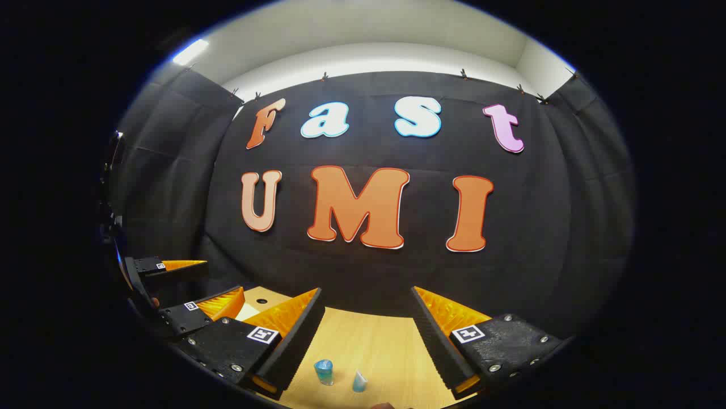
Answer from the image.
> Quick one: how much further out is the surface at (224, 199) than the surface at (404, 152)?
It's 19.6 cm farther away.
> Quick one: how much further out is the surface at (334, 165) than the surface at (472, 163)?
It's 10.9 cm farther away.
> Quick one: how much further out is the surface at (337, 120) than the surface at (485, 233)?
It's 13.7 cm farther away.
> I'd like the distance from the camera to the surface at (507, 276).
It's about 52.5 cm away.
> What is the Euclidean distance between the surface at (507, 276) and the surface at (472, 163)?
Roughly 53.2 cm.
